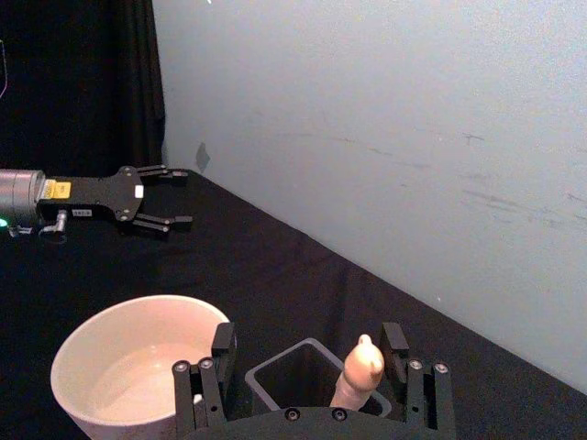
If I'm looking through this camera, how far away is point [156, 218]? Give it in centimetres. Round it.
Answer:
It's 38 cm away.
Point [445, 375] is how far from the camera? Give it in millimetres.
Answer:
130 mm from the camera.
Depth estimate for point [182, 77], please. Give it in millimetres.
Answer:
Around 849 mm.
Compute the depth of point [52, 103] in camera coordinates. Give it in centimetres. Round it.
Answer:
Depth: 85 cm.
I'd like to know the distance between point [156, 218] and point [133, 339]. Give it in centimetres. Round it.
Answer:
My estimate is 12 cm.
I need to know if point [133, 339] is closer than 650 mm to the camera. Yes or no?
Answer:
yes
